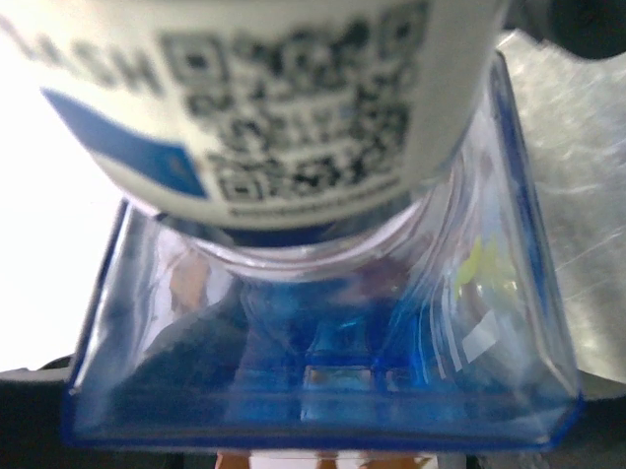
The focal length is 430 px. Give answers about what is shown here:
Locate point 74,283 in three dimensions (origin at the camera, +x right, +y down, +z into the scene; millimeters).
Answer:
(-404, 83, 758)

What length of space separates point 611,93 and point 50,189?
827 millimetres

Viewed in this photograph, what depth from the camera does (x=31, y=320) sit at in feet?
2.35

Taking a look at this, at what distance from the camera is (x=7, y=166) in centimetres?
67.8

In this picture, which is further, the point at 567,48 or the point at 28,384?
the point at 567,48

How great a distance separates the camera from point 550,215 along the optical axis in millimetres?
304

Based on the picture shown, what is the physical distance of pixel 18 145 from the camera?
0.66m

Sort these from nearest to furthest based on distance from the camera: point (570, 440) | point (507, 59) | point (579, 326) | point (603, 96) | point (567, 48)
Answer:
point (570, 440) → point (567, 48) → point (603, 96) → point (579, 326) → point (507, 59)

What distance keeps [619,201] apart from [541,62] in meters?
0.12

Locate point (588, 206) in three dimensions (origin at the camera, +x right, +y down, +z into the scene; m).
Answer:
(0.187, -0.019, 0.272)

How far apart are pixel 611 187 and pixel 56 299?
2.607ft

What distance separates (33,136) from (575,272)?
0.71m

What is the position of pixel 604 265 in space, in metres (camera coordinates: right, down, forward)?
(0.191, 0.020, 0.261)

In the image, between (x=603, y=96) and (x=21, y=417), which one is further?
(x=603, y=96)

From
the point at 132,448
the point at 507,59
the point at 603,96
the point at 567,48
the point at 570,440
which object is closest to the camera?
the point at 570,440

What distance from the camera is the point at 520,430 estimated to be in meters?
0.05

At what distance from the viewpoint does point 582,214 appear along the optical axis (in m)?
0.28

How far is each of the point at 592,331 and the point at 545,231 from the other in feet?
0.26

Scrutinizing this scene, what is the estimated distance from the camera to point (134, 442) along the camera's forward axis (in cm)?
6.3

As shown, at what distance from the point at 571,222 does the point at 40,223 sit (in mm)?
767

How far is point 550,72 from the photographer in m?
0.30

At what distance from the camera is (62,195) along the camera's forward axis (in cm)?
79.7

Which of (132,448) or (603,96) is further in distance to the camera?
(603,96)
